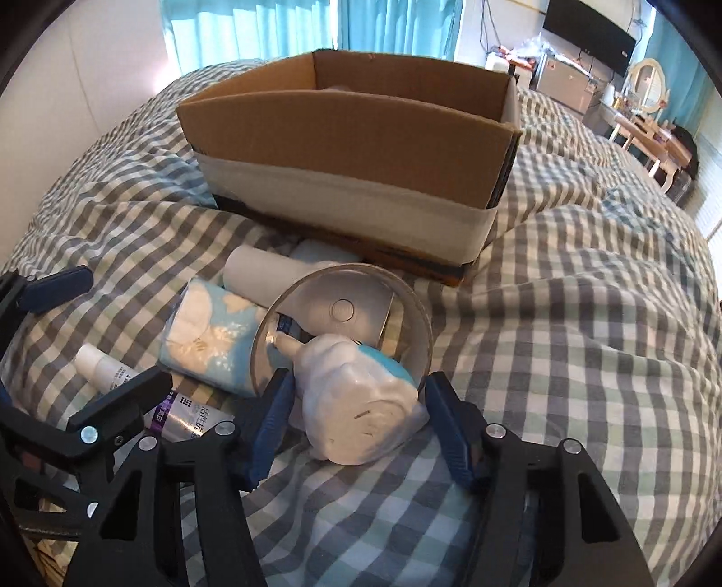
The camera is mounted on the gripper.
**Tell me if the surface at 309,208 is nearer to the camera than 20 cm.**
yes

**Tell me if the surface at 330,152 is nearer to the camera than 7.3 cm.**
no

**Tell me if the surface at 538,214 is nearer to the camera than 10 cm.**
no

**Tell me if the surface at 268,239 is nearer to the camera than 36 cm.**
yes

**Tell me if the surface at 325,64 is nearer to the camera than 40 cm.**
yes

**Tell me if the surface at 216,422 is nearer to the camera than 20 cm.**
yes

